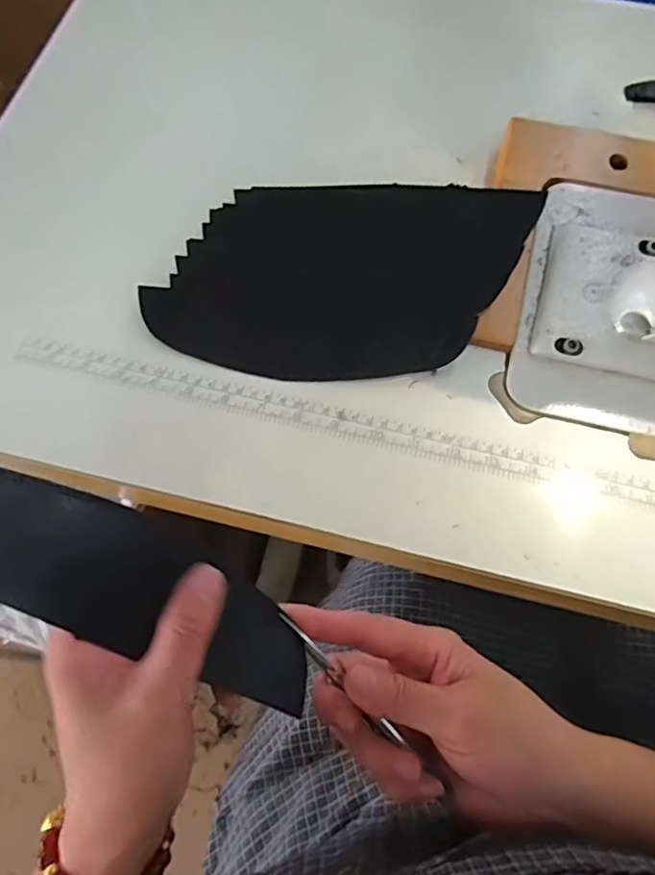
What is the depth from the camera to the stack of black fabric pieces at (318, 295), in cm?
40.0
